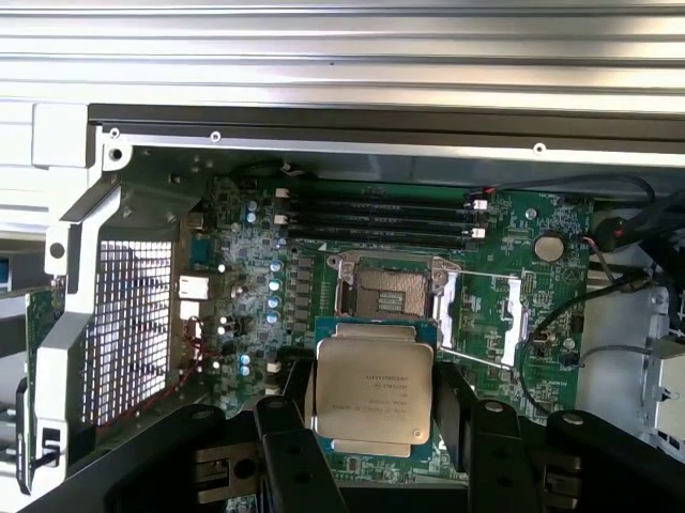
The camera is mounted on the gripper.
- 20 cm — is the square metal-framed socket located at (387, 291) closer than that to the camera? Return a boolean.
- False
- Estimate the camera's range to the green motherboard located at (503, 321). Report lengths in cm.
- Approximately 31.8 cm
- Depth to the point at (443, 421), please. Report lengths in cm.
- Approximately 12.7 cm
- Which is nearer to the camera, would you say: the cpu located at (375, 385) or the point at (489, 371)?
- The cpu located at (375, 385)
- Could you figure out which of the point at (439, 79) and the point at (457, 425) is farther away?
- The point at (439, 79)
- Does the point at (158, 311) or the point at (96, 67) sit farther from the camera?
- The point at (96, 67)
